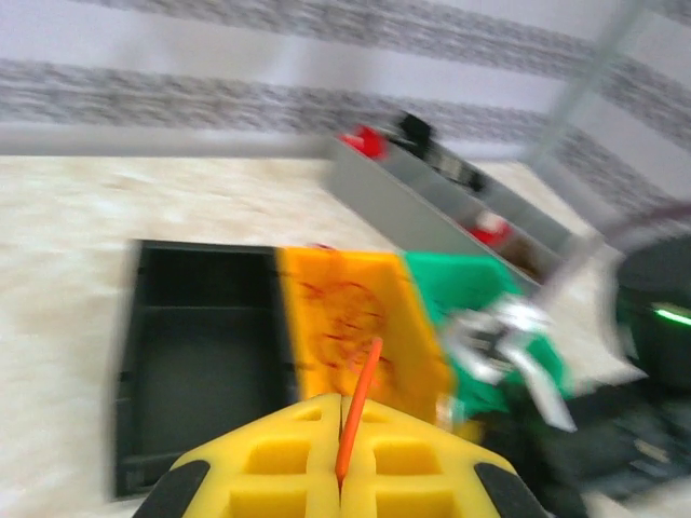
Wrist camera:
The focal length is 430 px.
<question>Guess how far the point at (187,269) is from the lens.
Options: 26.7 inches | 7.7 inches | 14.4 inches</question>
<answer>14.4 inches</answer>
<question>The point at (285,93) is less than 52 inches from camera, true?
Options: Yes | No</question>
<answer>Yes</answer>
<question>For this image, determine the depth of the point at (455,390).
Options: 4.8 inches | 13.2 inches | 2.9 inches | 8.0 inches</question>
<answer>13.2 inches</answer>
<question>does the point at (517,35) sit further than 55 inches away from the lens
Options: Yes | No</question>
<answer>No</answer>
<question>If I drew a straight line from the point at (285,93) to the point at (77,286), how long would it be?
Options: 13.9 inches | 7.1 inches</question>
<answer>13.9 inches</answer>
